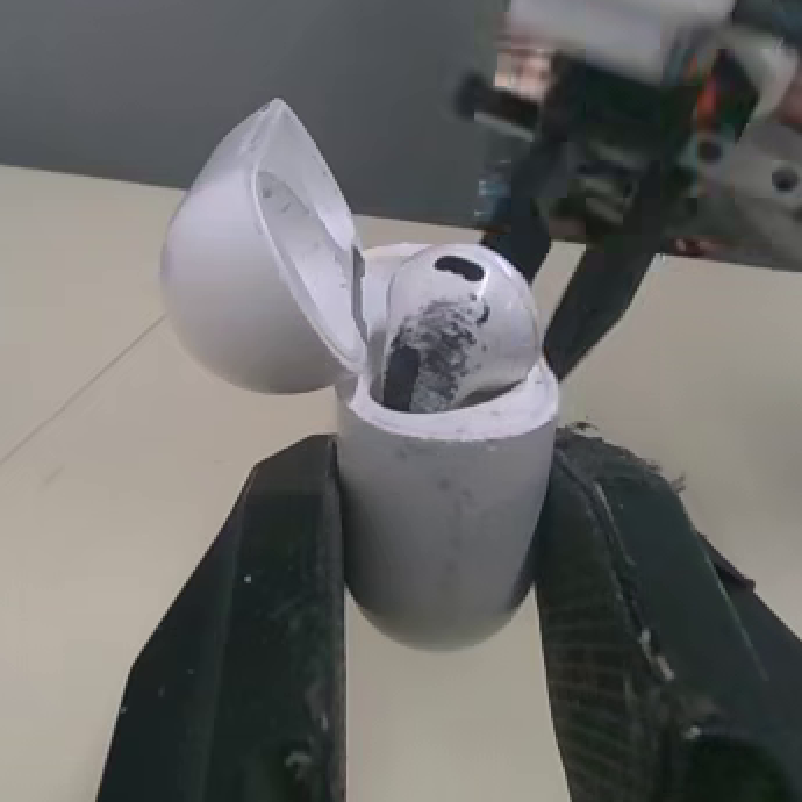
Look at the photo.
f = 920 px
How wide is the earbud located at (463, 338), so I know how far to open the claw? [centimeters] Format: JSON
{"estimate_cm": 1.4}
